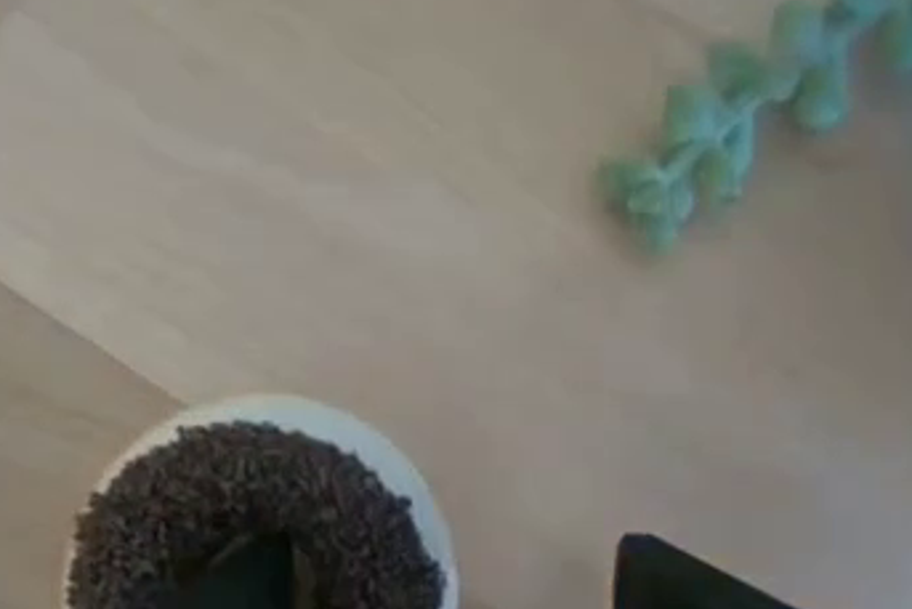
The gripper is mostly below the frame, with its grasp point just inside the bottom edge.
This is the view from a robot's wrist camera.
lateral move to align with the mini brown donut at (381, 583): 11 millimetres to the left
